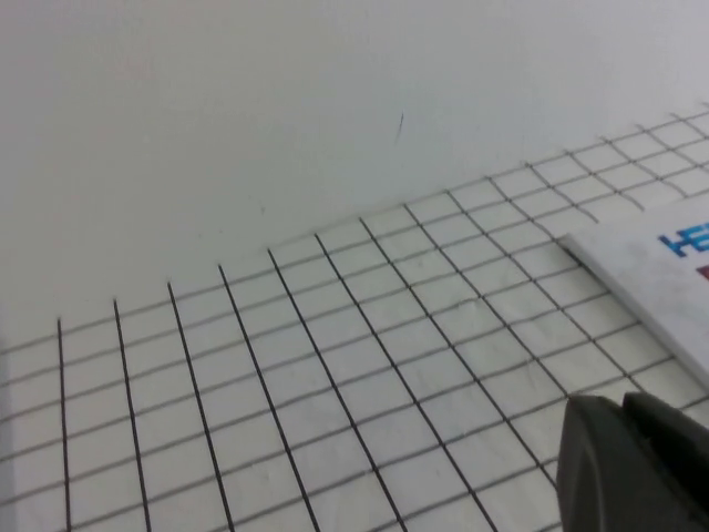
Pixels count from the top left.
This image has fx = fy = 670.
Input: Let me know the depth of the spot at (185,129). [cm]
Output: 53.1 cm.
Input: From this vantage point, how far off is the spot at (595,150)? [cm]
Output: 73.6 cm.
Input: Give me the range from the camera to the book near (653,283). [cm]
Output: 56.6 cm.
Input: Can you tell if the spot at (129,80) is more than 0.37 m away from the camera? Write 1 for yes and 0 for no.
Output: 1
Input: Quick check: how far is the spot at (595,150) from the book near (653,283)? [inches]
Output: 8.8 in.
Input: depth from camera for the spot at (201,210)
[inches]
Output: 22.9 in.
